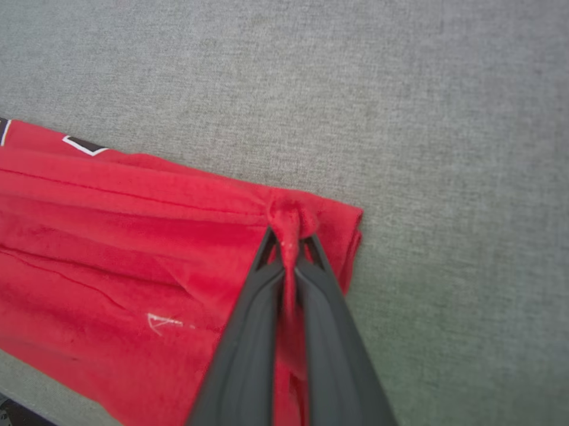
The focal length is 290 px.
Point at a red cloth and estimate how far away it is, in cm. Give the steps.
Pixel: (88, 237)
Edge pixels: (69, 387), (137, 154)
Size in the image = sqrt((137 - 69)**2 + (387 - 154)**2) = 243 px
Physical size ~ 13.2 cm
Depth = focal length * physical size / size in the image = 290 * 13.2 / 243 = 15.8 cm
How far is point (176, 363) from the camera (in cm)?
13.2
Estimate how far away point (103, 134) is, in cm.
17.9
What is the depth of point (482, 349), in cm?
11.4
